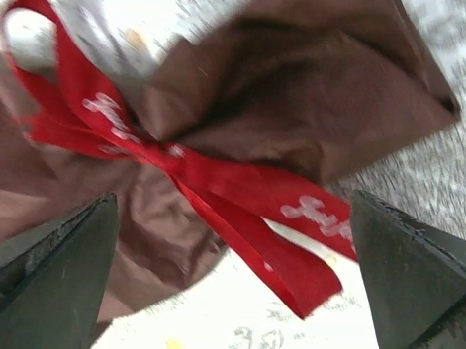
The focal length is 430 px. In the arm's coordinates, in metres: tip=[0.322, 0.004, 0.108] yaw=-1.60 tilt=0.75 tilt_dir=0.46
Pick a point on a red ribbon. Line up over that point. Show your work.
Red ribbon: pixel (238, 194)
Spot straight below the gripper: (281, 161)
Gap right in the image ≈ -0.018 m
Gap up in the image ≈ -0.015 m
Image right, in the arm's axes = (cos(yaw), sin(yaw)) = (cos(-1.60), sin(-1.60)) = (-0.029, -1.000)
Image up, in the arm's axes = (-sin(yaw), cos(yaw)) = (1.000, -0.029)
Move = gap right * image right + gap up * image up = -0.018 * (-0.029, -1.000) + (-0.015) * (1.000, -0.029) = (-0.014, 0.018) m
New position = tip + move = (0.322, 0.004) + (-0.014, 0.018) = (0.308, 0.022) m
Distance to move = sqrt((-0.014)^2 + 0.018^2) = 0.023 m
Lined up already (within 0.02 m)? 0.023 >= 0.02, so no
